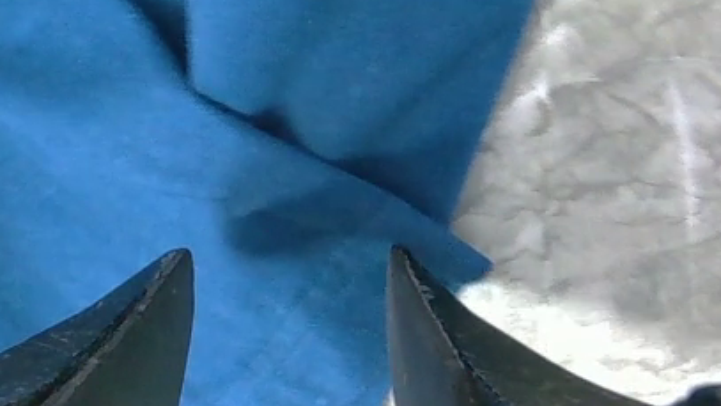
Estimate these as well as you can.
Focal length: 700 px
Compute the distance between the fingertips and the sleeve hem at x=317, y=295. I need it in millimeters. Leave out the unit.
19

